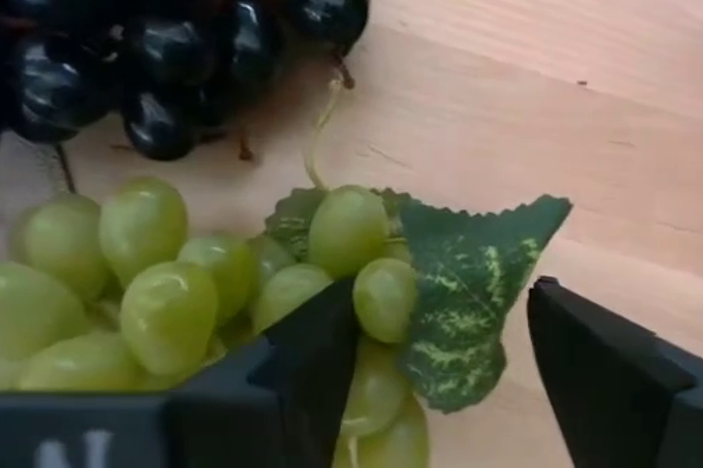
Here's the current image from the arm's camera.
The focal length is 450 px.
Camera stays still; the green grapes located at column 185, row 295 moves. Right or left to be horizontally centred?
Right

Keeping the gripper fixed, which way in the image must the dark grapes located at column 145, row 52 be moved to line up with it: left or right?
Right

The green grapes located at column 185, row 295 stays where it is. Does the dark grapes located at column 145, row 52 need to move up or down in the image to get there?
Down

